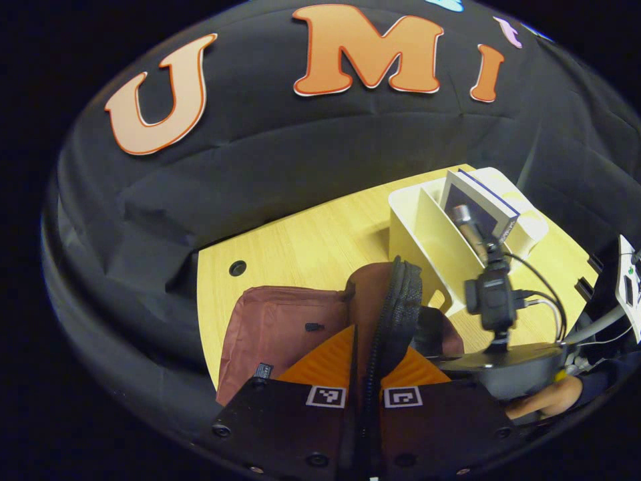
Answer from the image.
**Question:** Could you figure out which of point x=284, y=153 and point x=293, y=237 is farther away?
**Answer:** Point x=293, y=237

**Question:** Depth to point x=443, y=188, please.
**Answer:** Approximately 15.7 inches

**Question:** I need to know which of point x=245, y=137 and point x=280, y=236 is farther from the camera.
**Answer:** Point x=280, y=236

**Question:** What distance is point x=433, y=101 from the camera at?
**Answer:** Approximately 16.3 inches

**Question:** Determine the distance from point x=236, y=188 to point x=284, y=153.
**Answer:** Approximately 6.1 inches

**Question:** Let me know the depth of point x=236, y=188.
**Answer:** Approximately 19.7 inches

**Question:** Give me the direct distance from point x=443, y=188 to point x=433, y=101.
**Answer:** Approximately 12.6 inches

